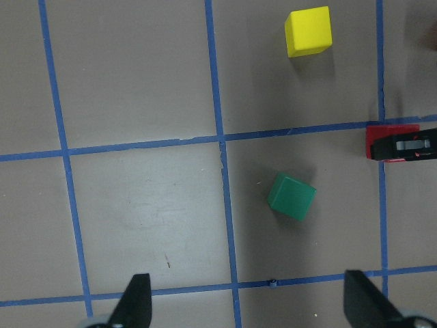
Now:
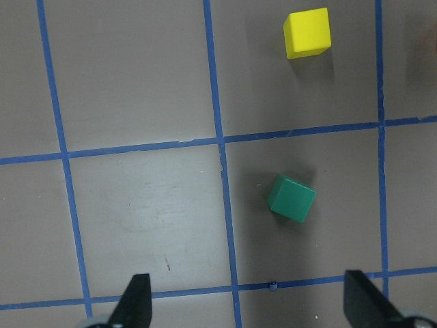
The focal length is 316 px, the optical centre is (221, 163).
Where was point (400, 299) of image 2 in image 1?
[399, 298]
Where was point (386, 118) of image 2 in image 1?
[386, 117]
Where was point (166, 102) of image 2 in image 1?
[167, 100]
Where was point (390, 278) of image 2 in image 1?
[389, 276]
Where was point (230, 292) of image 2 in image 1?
[230, 290]
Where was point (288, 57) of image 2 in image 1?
[289, 55]
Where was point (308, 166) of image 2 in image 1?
[308, 164]
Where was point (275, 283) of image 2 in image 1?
[275, 281]
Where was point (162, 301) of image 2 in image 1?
[162, 298]
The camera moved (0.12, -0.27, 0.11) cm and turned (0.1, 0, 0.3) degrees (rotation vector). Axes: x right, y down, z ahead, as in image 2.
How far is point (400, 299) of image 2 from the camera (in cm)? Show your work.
Same point in image 1: (399, 298)
Lens distortion: small
With the camera's turn undone = (399, 298) rotated by (-0.1, 0, -0.3) degrees = (400, 298)
Disparity in y = 298 - 299 = -1 px, too small to triangulate
Estimated depth ≈ 51.1 cm
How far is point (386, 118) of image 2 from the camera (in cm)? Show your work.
Same point in image 1: (386, 117)
Lens distortion: small
With the camera's turn undone = (386, 117) rotated by (-0.1, 0, -0.3) degrees = (386, 117)
Disparity in y = 117 - 118 = -1 px, too small to triangulate
Estimated depth ≈ 47.3 cm
